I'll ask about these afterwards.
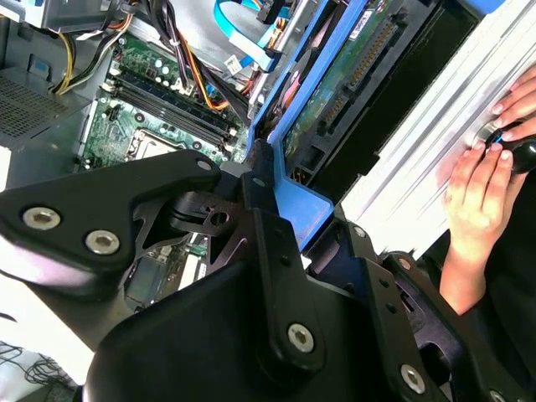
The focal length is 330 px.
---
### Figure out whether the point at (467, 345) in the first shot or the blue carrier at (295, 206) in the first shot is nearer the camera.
point at (467, 345) in the first shot

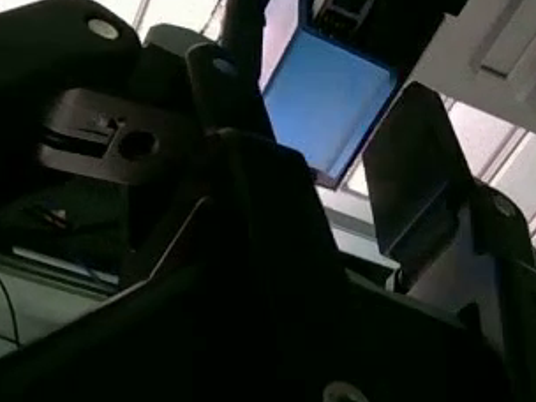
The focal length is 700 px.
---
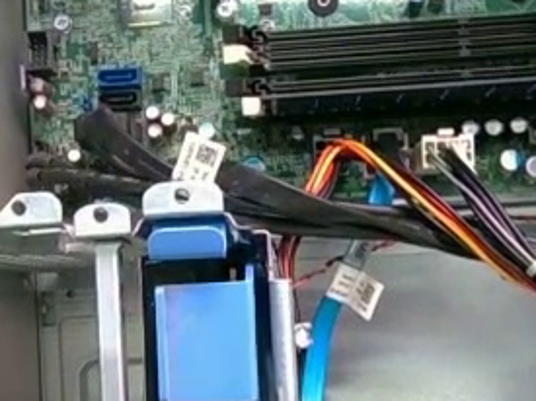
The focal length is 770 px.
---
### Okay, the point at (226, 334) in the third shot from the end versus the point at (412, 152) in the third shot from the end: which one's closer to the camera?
point at (226, 334) in the third shot from the end

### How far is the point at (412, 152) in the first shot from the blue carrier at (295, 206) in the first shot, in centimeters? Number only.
37.2

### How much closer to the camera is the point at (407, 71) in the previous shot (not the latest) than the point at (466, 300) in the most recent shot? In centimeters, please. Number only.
18.7

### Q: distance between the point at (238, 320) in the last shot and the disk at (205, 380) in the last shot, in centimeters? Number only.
1.5

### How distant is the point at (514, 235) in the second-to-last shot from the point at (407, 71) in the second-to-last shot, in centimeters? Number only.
3.8

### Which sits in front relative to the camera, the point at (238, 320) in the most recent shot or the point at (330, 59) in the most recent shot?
point at (238, 320) in the most recent shot

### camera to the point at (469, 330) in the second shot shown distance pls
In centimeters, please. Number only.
9.2

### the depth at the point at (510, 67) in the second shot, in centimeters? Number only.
28.4

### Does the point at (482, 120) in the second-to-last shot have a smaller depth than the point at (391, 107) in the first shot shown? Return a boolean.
false

